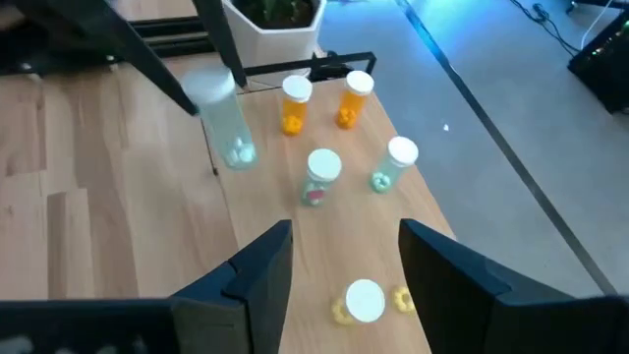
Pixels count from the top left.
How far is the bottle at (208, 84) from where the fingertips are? 4.4 in
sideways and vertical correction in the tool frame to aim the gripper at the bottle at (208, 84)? left: 2.7 in; up: 1.7 in
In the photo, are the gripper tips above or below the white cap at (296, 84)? below
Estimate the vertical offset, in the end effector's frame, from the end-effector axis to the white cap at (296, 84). up: 1.3 in
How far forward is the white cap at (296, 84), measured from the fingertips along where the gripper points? 7.8 in
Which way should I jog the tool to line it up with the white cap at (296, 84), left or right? left
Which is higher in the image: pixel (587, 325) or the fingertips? the fingertips
